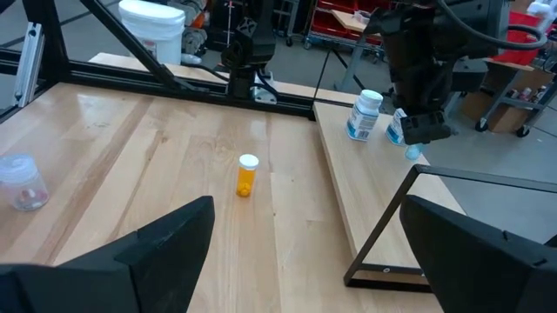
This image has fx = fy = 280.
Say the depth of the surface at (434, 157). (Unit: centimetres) 241.0 cm
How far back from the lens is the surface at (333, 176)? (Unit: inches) 16.7 in
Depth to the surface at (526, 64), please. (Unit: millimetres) 2469 mm
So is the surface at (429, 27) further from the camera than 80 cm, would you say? No
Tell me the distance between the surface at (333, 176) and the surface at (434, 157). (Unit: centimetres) 235.1 cm
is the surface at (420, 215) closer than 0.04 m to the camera No
